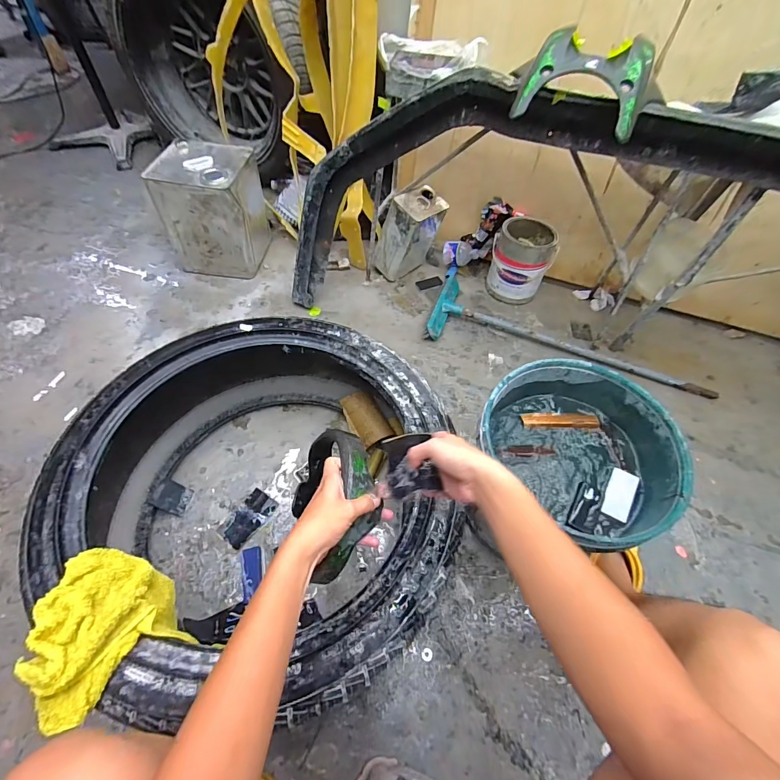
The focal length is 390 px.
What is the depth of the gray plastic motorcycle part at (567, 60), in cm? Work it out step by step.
Opposite edges: (524, 72), (649, 99)
Real size ~ 22.3 cm
Size in the image = sqrt((649 - 524)**2 + (99 - 72)**2) = 128 px
Depth = focal length * real size / size in the image = 390 * 22.3 / 128 = 67.9 cm
